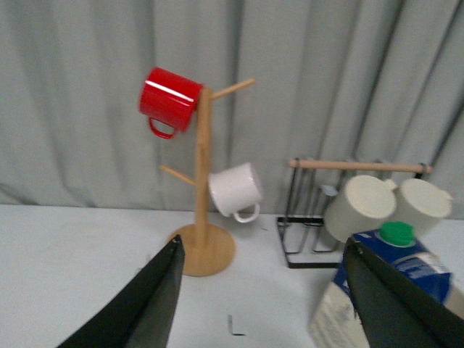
Question: How far forward of the tool tip is the carton @ [407, 254], along the tool axis? Answer in centimeters.
Answer: 11.6 cm

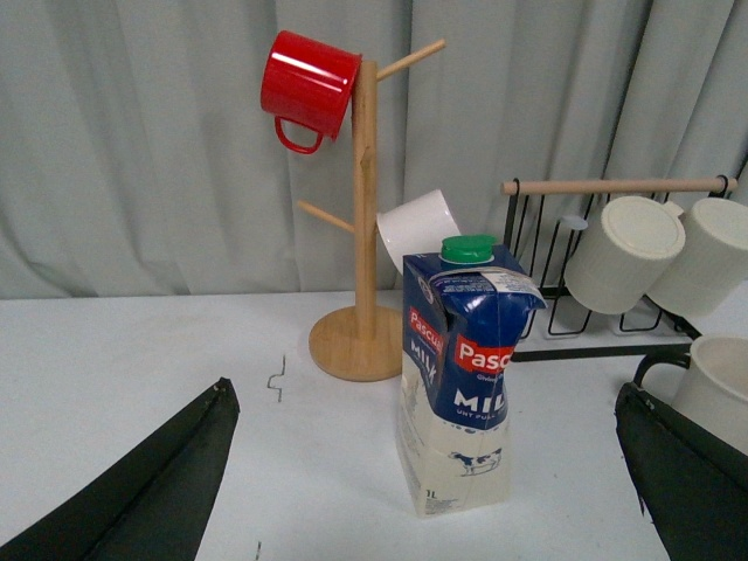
Question: How far forward of the tool tip is the milk @ [462, 374], along the tool axis? Answer in centimeters.
Answer: 12.0 cm

